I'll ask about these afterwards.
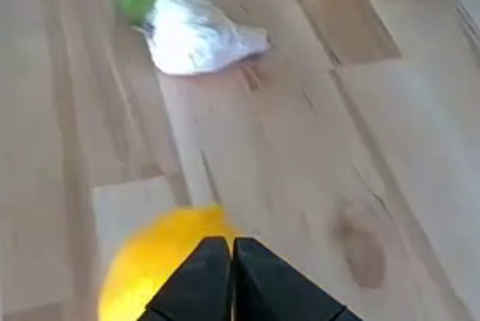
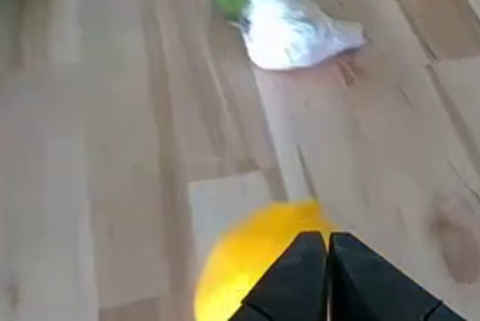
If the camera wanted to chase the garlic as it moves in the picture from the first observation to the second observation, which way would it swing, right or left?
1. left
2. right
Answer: 2
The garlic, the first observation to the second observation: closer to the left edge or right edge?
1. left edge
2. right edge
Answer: 2
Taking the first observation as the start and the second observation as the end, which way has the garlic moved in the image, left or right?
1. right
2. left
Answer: 1
